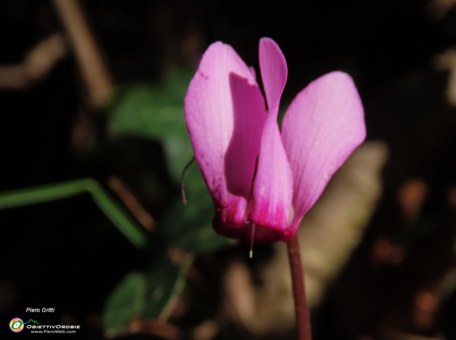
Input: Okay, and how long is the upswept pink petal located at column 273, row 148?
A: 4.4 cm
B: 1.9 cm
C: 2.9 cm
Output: B
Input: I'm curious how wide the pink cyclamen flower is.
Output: 2.0 cm
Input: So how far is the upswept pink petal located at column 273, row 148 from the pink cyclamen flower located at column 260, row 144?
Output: 0.3 cm
